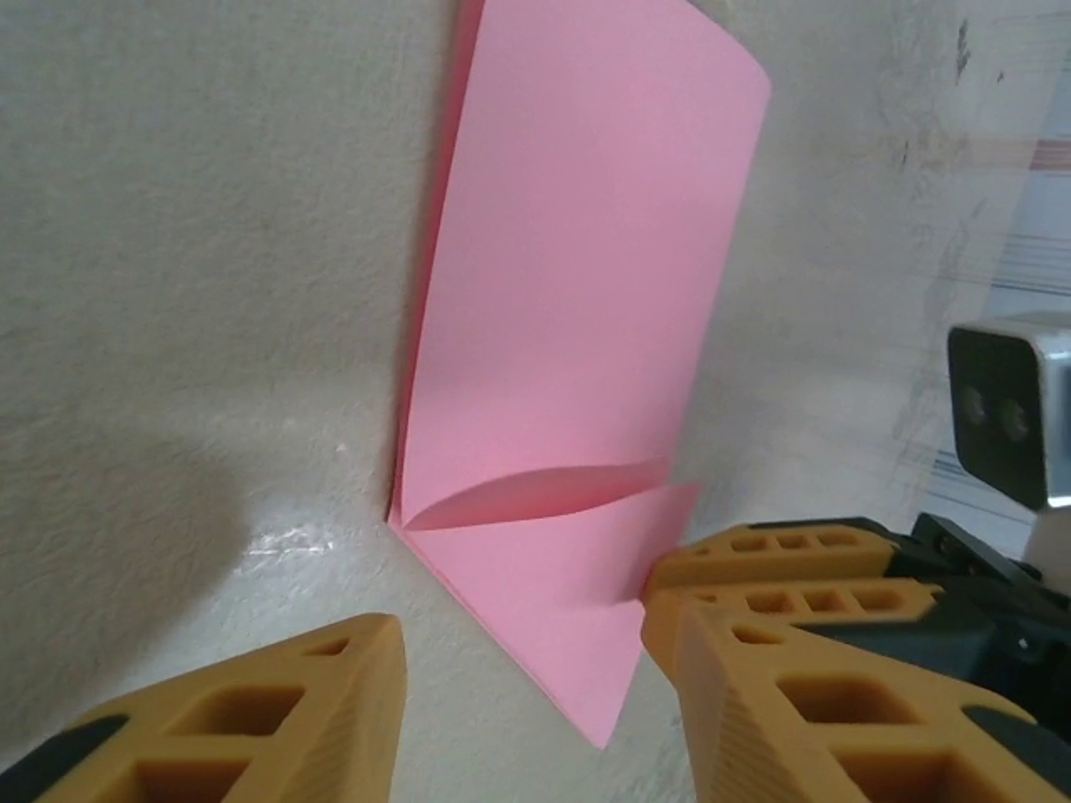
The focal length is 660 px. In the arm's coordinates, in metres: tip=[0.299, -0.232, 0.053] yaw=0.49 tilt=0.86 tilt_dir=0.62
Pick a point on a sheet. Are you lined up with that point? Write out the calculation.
Sheet: pixel (569, 420)
Spot straight below the gripper: (377, 541)
Gap right in the image ≈ 0.053 m
Gap up in the image ≈ 0.008 m
Image right, in the arm's axes = (cos(yaw), sin(yaw)) = (cos(0.49), sin(0.49)) = (0.882, 0.471)
Image up, in the arm's axes = (-sin(yaw), cos(yaw)) = (-0.471, 0.882)
Move = gap right × image right + gap up × image up = 0.053 × (0.882, 0.471) + 0.008 × (-0.471, 0.882) = (0.043, 0.032) m
New position = tip + move = (0.299, -0.232) + (0.043, 0.032) = (0.342, -0.200) m
Distance to move = √(0.043² + 0.032²) = 0.054 m
Lined up (within 0.02 m)? 0.054 ≥ 0.02, so no
